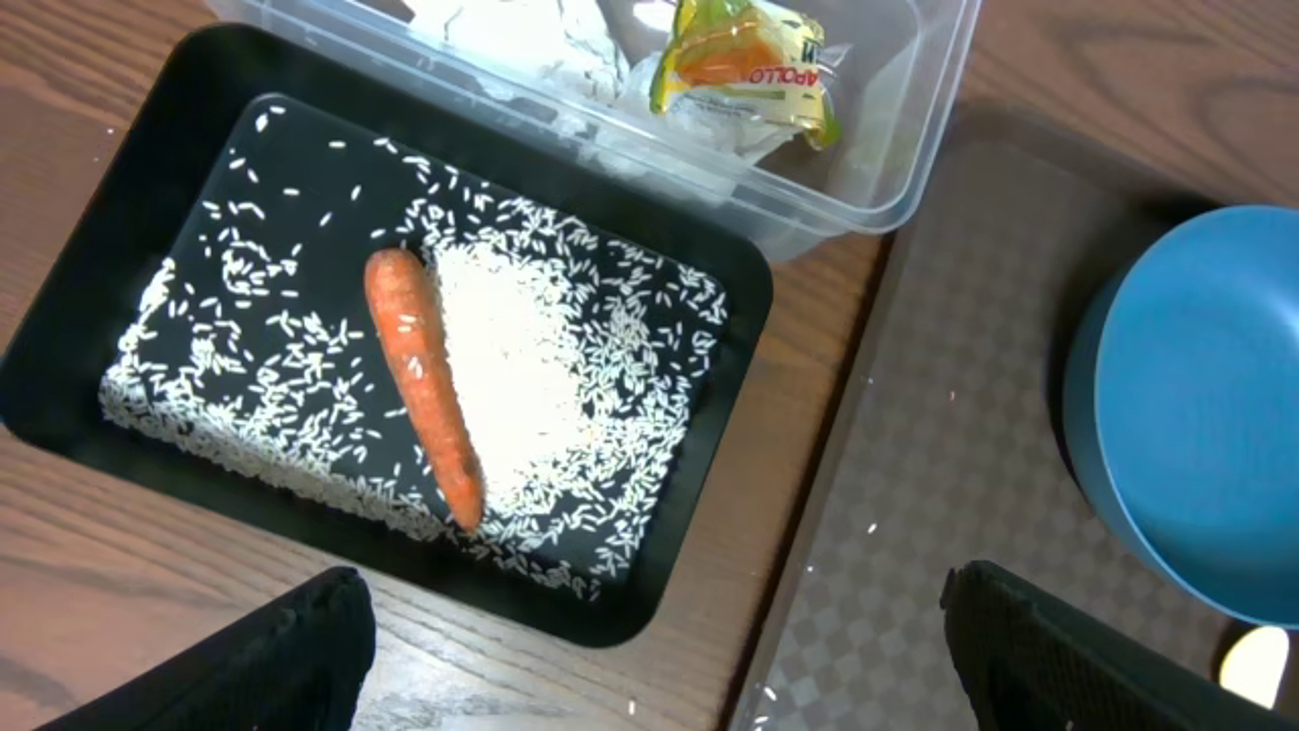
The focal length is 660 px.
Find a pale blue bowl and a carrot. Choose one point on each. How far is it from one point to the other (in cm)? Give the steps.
Pale blue bowl: at (1184, 356), depth ≈ 36.1 cm
Carrot: at (398, 287), depth ≈ 28.3 cm
Difference in the image plane ≈ 40.4 cm
Depth difference = 36.1 - 28.3 = 7.8 cm
Total distance = √(difference in the image plane² + depth difference²) = √(40.4² + 7.8²) = 41.1 cm
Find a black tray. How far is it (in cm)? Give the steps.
Position in the image: (232, 63)
Edges: (85, 214), (712, 453)
Apparent size = √((712 - 85)² + (453 - 214)²) = 671 px
Physical size ≈ 27.8 cm
Depth = focal length · physical size / apparent size = 660 · 27.8 / 671 = 27.3 cm
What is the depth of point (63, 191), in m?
0.30
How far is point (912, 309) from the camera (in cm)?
34.4
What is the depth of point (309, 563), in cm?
29.4
